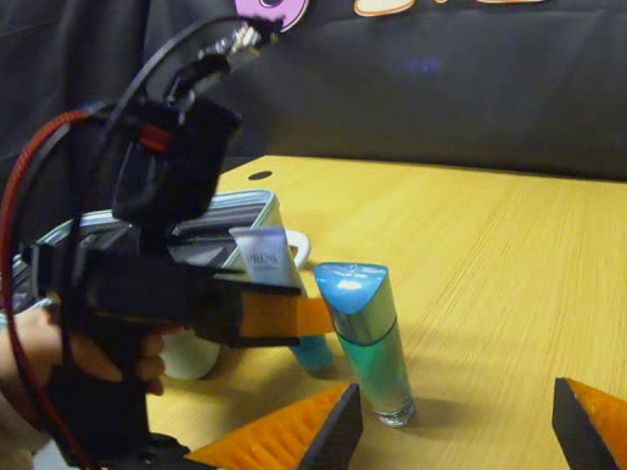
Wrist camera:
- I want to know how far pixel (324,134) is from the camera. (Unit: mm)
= 857
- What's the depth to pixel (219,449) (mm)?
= 104
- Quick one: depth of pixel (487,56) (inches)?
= 21.6
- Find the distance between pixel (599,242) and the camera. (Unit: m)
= 0.374
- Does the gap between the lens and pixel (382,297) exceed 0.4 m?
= no
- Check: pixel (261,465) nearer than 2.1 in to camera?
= no
